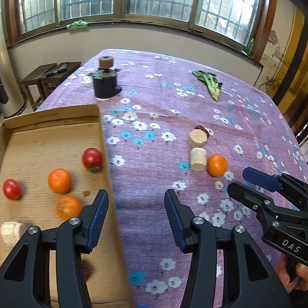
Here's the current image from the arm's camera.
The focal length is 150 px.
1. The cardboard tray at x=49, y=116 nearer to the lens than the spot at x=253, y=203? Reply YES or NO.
NO
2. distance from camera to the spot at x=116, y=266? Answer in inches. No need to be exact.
roughly 5 in
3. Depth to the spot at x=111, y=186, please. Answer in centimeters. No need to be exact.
roughly 16 cm
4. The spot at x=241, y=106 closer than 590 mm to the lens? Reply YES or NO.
YES
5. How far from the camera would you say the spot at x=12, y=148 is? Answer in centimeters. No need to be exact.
roughly 17 cm
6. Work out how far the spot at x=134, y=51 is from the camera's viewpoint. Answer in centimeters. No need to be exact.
roughly 52 cm
